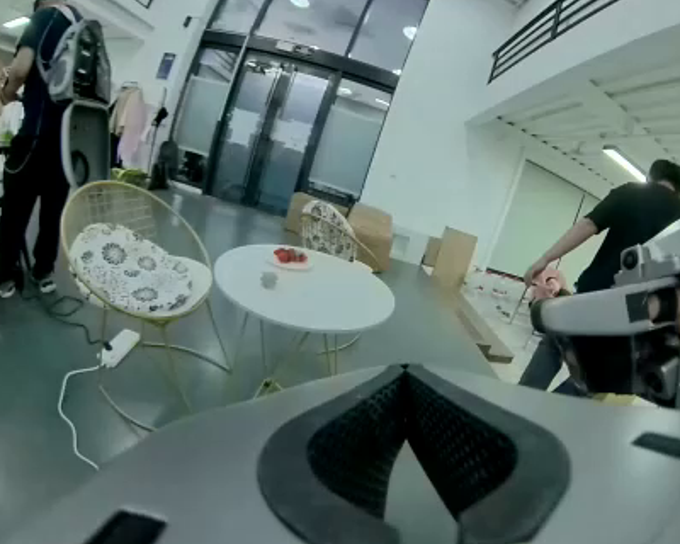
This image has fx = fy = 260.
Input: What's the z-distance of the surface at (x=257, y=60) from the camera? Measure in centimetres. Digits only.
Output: 330.5
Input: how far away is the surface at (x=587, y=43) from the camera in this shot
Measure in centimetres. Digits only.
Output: 89.6
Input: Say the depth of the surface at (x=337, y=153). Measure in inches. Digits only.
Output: 145.1
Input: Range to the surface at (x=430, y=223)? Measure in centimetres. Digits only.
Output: 364.5
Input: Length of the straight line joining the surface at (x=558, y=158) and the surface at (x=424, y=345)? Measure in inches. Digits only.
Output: 161.0
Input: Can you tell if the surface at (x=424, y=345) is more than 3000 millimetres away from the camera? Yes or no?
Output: no
